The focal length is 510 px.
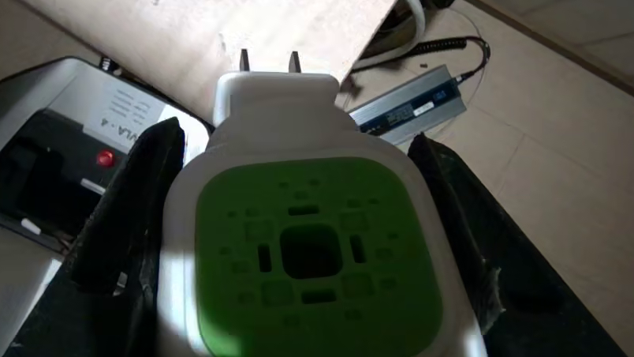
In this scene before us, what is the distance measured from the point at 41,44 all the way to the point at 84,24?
0.82 metres

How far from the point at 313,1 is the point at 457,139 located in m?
0.87

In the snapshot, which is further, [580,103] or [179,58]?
[580,103]

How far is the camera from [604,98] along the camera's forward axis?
1088 mm

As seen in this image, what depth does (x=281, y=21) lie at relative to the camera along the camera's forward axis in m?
0.28

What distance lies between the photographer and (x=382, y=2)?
0.28m

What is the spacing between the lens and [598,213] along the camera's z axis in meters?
1.12

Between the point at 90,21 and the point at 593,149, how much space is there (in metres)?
1.07

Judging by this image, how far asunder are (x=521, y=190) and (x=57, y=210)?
90.2 centimetres

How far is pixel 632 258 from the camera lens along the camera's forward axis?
1131 mm

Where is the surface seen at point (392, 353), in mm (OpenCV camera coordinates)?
(11, 26, 78)

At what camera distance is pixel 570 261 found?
112.9 cm

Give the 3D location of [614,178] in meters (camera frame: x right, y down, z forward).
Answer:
(0.598, -0.002, 1.107)

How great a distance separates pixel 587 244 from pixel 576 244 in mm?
22

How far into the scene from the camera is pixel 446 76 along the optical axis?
39.62 inches

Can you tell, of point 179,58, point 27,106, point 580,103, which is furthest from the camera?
point 580,103

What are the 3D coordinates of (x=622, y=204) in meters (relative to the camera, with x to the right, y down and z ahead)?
(0.617, 0.051, 1.115)

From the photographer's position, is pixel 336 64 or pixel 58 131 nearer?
pixel 336 64

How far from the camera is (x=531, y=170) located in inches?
43.45

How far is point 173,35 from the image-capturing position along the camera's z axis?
0.27 meters

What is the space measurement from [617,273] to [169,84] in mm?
1133

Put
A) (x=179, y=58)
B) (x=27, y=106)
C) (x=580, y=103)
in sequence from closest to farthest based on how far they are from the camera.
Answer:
(x=179, y=58), (x=27, y=106), (x=580, y=103)

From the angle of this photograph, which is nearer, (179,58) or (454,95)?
(179,58)
